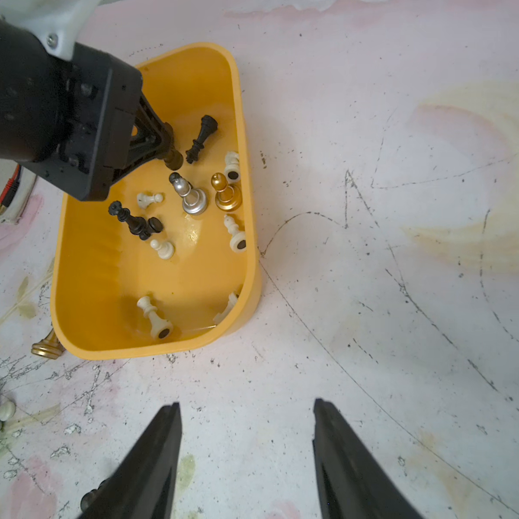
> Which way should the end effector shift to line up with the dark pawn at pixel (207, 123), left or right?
left
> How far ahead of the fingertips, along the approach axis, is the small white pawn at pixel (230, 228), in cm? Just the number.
17.5
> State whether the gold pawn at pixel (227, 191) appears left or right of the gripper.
left
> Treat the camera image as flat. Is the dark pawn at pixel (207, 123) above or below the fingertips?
above
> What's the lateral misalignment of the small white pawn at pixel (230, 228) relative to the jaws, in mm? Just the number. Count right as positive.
-12
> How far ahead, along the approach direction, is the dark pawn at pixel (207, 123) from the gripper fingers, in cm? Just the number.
25.1
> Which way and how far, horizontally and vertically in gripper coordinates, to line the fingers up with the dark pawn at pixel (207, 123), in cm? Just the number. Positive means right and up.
[-3.6, 6.6]
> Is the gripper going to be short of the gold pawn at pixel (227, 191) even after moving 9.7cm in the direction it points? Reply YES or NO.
YES
